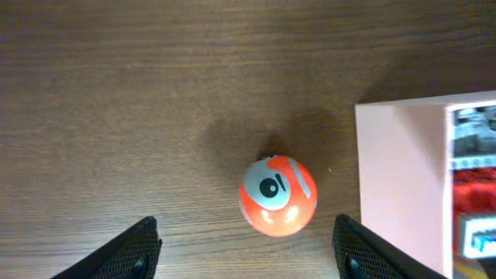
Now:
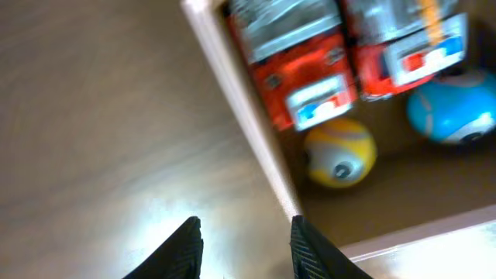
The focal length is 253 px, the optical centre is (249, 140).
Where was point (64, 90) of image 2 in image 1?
[163, 126]
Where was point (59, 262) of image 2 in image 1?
out of view
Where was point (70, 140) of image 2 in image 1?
[137, 178]
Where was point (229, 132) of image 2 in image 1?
[314, 222]
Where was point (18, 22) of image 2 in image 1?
[157, 54]
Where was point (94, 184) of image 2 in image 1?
hidden
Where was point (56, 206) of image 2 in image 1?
[73, 247]
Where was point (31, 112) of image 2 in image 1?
[113, 136]
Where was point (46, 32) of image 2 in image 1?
[178, 71]
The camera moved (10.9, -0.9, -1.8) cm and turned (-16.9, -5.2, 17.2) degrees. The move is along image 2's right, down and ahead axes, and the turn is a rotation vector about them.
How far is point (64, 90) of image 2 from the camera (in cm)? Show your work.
Same point in image 1: (163, 126)
Lens distortion: small
Corrected for the turn = (163, 126) rotated by (16.9, 5.2, -17.2) degrees = (173, 74)
Disparity in x = 173 - 64 = 109 px
Pixels from centre = 173 - 249 = -76 px
Depth = (focal length × move right - pixels from centre × move ahead) / disparity = (253 × 10.9 - (-76) × (-1.8)) / 109 = (2757.7 - 136.8) / 109 = 2620.9 / 109 = 24.0 cm
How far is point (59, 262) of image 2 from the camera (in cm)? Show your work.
Same point in image 1: out of view, so can't triangulate
Estimated depth ≈ 33.2 cm
